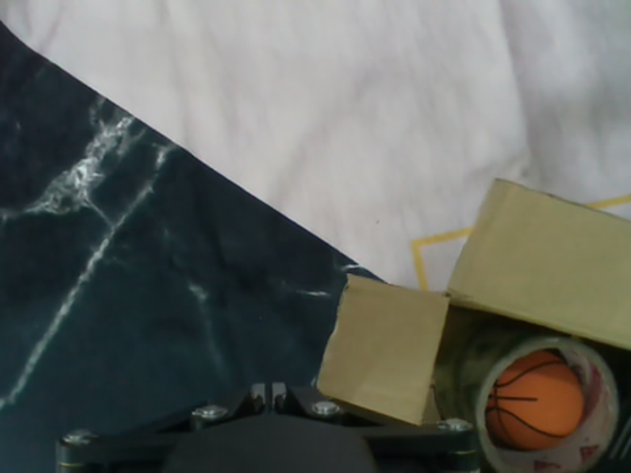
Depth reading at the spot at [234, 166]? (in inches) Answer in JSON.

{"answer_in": 15.7}

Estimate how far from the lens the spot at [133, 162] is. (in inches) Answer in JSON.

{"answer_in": 15.6}

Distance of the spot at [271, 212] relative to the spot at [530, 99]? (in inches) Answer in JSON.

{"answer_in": 7.5}

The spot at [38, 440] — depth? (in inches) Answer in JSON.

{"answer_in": 15.3}

